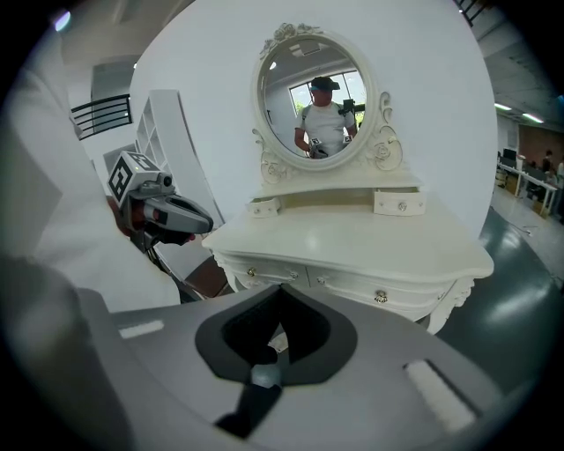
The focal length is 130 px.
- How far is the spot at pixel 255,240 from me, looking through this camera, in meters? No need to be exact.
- 0.47 m.
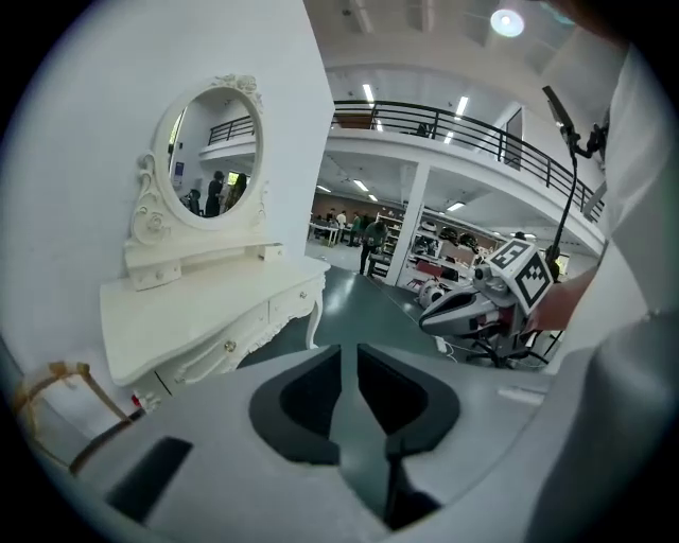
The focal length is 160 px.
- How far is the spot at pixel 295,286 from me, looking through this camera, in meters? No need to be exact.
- 0.68 m.
